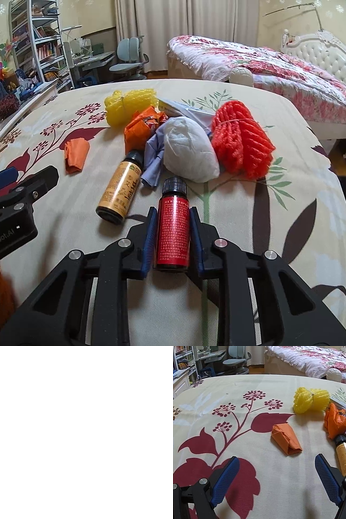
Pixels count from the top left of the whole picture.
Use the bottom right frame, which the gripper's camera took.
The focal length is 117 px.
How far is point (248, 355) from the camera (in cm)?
195.8
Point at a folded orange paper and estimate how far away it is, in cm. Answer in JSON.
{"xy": [286, 439], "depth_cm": 15.6}
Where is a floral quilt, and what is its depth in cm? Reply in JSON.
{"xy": [332, 361], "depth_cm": 64.9}
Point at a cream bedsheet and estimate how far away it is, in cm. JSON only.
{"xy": [285, 498], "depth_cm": 11.3}
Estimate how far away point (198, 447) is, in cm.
15.8
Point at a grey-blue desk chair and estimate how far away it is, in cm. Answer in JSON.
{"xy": [237, 356], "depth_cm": 196.1}
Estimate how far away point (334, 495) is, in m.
0.066
